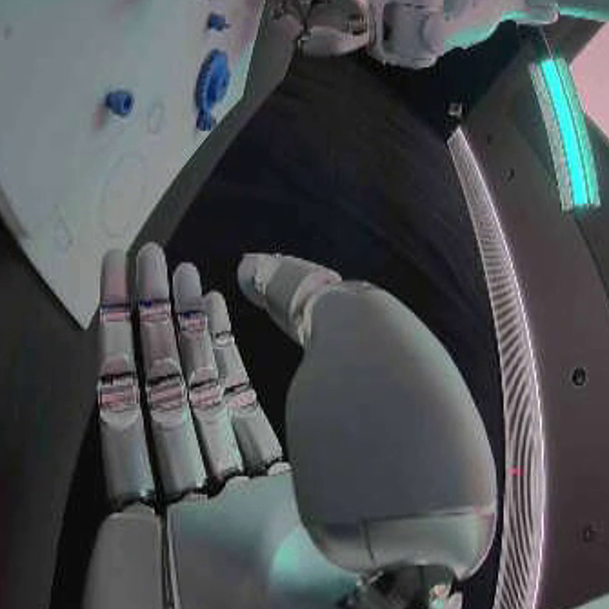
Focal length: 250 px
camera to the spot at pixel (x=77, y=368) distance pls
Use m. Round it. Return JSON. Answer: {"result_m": 0.18}
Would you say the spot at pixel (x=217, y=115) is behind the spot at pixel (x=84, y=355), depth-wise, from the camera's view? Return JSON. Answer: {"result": true}
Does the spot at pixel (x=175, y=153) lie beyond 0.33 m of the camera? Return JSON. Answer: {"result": false}
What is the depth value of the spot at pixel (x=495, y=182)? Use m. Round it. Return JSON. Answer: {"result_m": 1.92}
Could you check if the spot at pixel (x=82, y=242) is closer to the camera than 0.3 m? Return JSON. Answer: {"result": true}
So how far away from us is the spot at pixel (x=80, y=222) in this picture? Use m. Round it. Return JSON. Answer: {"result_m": 0.13}
